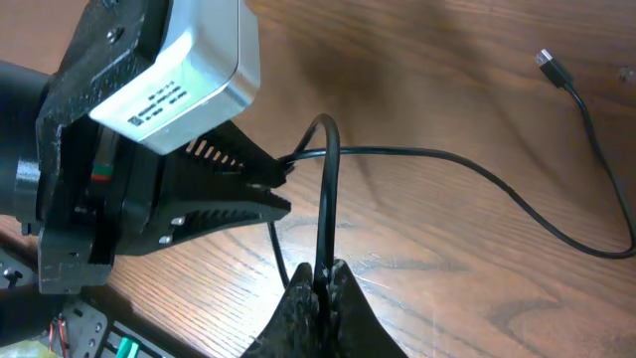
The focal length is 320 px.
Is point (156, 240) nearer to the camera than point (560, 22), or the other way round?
point (156, 240)
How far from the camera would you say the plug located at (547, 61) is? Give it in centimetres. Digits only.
31.8
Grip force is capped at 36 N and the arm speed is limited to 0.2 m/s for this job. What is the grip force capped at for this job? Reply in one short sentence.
The grip force is capped at 36 N.
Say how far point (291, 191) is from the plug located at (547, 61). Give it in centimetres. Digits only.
29.3
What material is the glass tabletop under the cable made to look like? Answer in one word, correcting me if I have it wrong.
Wood
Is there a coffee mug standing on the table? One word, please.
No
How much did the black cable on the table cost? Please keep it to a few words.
Can't tell from the photo.
